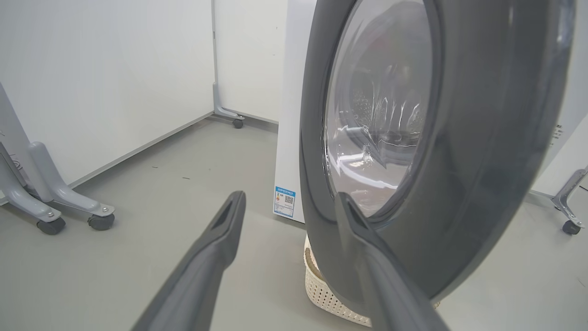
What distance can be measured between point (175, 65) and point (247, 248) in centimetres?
84.7

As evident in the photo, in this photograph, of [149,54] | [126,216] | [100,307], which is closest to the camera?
[100,307]

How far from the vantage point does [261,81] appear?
3.790 ft

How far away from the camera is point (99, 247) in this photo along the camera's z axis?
0.491 metres

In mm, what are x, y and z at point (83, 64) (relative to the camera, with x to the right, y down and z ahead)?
(-621, -330, 617)

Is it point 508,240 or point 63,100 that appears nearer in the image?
point 63,100

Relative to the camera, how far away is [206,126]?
1.127 m

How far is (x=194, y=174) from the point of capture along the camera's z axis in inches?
30.55

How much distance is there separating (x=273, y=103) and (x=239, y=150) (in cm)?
36.9

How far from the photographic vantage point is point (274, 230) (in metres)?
0.657

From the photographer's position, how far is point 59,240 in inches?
18.87

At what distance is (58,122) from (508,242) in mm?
1563

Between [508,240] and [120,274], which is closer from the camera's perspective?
[120,274]

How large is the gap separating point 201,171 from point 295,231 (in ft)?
1.323

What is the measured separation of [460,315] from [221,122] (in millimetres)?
1224

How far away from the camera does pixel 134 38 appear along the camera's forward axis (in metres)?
0.737

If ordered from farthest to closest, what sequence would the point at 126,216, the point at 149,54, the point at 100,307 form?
the point at 149,54 > the point at 126,216 > the point at 100,307

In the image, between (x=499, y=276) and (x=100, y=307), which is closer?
(x=100, y=307)

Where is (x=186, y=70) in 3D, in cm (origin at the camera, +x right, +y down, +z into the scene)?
(-50.2, -48.8, 100.7)

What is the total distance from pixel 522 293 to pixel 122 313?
104.4cm

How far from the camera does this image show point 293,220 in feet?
2.316

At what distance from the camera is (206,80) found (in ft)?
3.811

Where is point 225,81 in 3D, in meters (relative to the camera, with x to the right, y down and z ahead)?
(-0.387, -0.524, 1.224)
